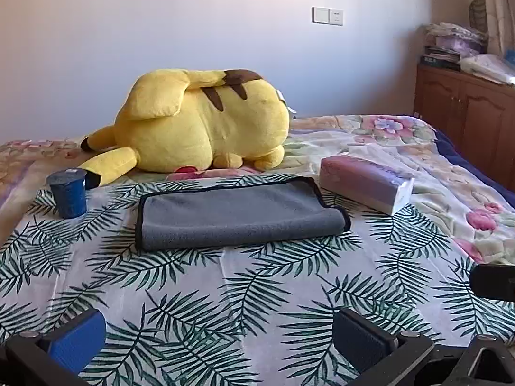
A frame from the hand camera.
Operator: Next: overall length of the yellow plush toy. Give it in inches. A rough figure will do.
Robot: 15
Operator: whats closer to the camera the blue cup or the yellow plush toy
Robot: blue cup
